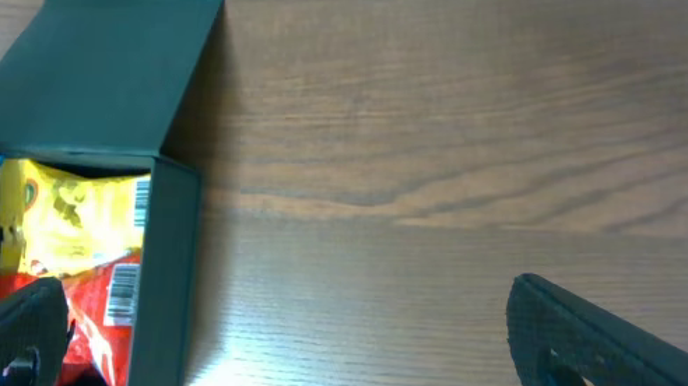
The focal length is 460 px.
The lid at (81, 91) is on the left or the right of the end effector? Left.
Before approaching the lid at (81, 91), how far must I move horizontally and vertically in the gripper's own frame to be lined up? Left by 164mm, down by 42mm.
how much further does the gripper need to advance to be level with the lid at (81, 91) Approximately 279mm.
